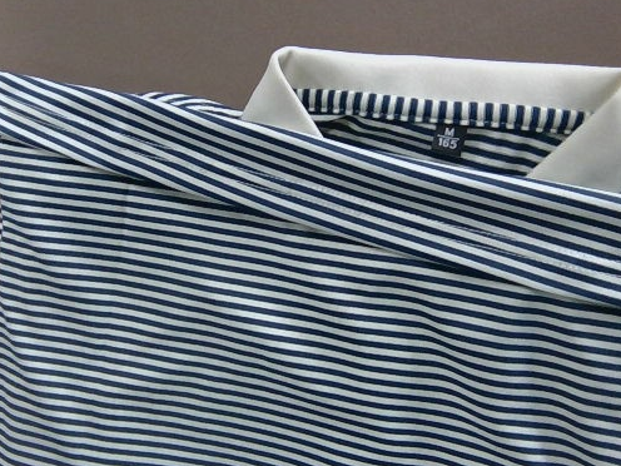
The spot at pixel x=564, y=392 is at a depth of 281 mm.
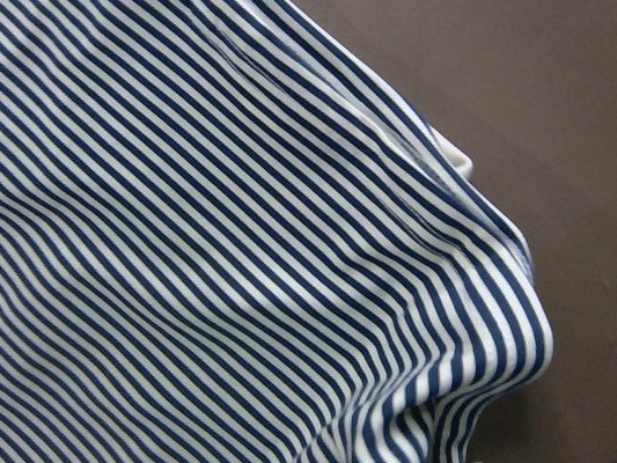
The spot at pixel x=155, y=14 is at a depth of 223 mm.
